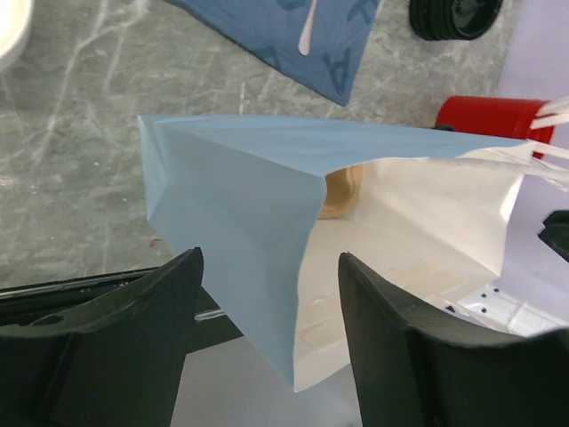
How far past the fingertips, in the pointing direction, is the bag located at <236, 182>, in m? ~0.047 meters
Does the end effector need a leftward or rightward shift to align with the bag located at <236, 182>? left
